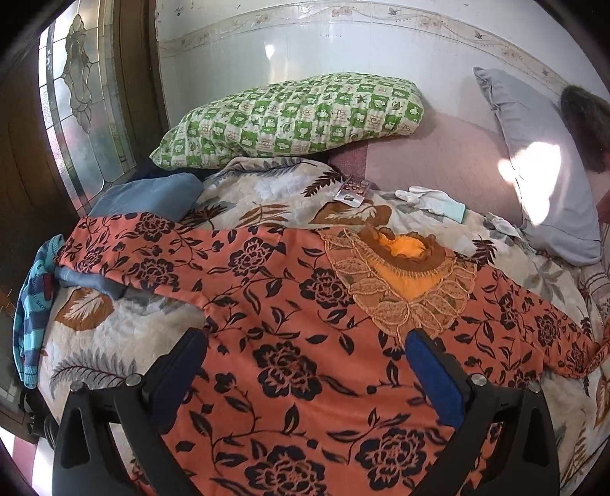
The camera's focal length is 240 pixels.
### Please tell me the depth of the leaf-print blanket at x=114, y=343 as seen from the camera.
234 millimeters.

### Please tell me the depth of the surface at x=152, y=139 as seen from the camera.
819 millimeters.

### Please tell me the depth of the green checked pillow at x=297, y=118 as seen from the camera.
431 millimeters.

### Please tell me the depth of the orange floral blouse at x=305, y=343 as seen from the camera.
259 millimeters.

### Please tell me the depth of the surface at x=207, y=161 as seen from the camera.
493 millimeters.

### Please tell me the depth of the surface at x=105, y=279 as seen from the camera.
257 millimeters.

